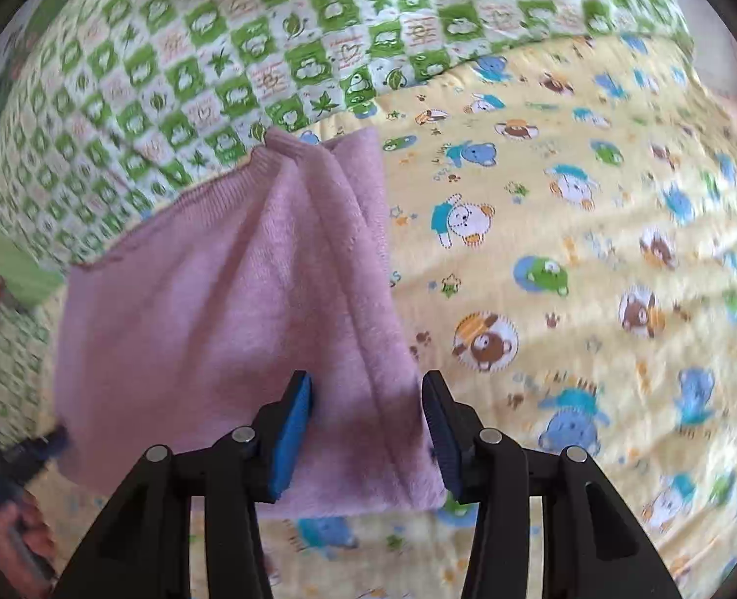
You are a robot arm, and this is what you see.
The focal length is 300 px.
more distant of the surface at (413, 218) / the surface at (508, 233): The surface at (413, 218)
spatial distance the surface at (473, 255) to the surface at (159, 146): 34.9 centimeters
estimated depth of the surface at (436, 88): 22.2 centimeters
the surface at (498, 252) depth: 15.0 centimeters
